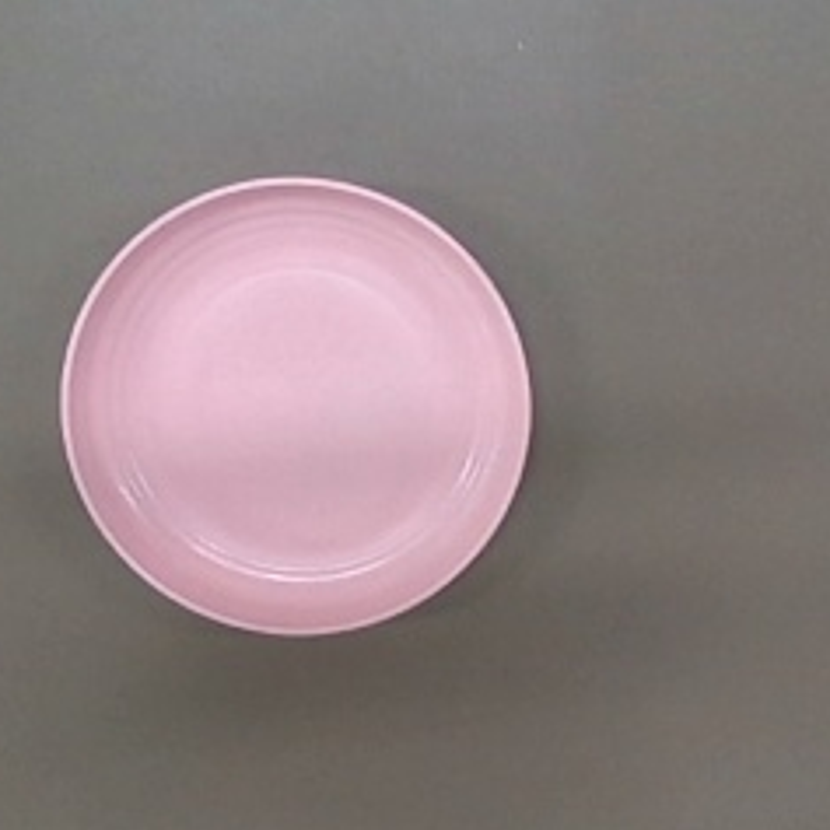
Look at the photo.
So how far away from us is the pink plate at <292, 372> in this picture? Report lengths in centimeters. About 59.6 centimeters
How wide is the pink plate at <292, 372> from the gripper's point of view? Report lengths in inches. About 7.8 inches
